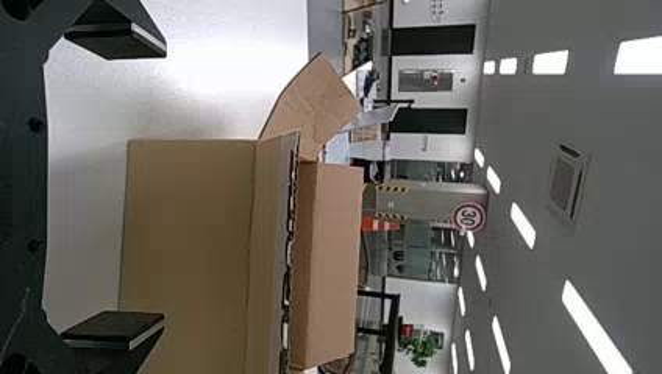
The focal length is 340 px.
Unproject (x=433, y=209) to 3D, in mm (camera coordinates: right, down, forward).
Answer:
(2436, 571, 8081)

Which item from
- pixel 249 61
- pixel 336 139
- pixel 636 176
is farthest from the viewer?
pixel 636 176

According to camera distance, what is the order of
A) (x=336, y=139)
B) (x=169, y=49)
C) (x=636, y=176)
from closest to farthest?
(x=169, y=49)
(x=336, y=139)
(x=636, y=176)

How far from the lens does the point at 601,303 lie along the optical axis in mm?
3081

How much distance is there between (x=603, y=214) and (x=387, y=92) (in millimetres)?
7520

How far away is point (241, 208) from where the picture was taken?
0.28 meters

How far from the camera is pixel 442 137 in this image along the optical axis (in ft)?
32.34

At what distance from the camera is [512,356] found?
543.8 cm

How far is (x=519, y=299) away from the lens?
5.32 metres

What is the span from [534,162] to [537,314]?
7.024ft

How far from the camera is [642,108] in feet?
8.76

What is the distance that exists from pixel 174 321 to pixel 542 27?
624.6cm

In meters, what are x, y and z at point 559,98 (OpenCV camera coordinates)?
(2.880, -1.100, 4.224)

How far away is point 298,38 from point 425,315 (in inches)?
442.49

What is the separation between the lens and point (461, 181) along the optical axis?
9.98 m

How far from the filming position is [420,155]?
1007.4 centimetres

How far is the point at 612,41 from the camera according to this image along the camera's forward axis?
10.333 feet

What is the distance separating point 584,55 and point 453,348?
9398 mm

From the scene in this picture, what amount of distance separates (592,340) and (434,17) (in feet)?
28.62

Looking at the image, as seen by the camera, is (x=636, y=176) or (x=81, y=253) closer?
(x=81, y=253)

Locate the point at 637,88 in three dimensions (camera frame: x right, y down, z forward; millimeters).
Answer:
(2507, -803, 2741)

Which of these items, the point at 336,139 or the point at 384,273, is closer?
the point at 336,139
